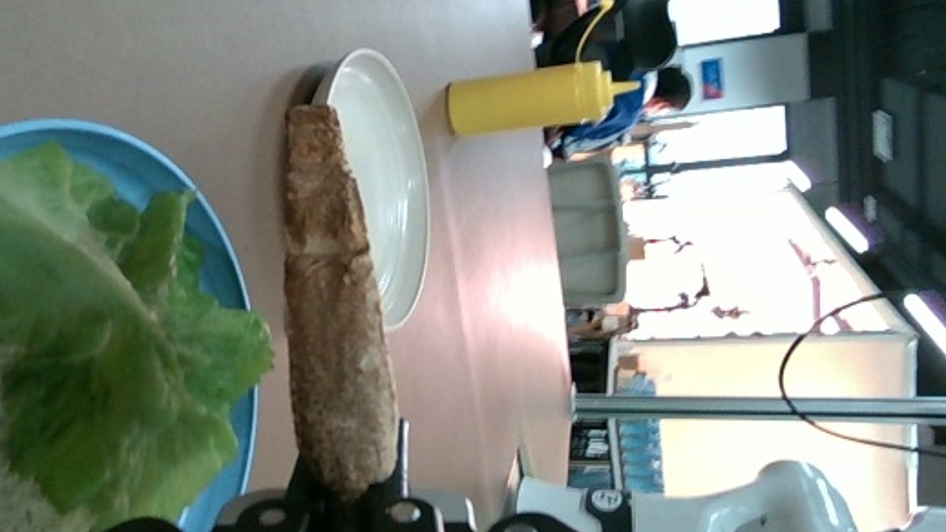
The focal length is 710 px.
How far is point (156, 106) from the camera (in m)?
0.322
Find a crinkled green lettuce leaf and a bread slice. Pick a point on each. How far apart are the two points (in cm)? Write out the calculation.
Crinkled green lettuce leaf: pixel (126, 377), depth ≈ 21.6 cm
Bread slice: pixel (342, 372), depth ≈ 13.3 cm
Gap across the image ≈ 7.7 cm
Depth gap = 21.6 − 13.3 = 8.3 cm
Total distance = √(gap across the image² + depth gap²) = √(7.7² + 8.3²) = 11.3 cm
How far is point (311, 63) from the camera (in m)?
0.485
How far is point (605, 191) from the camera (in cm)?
249.8
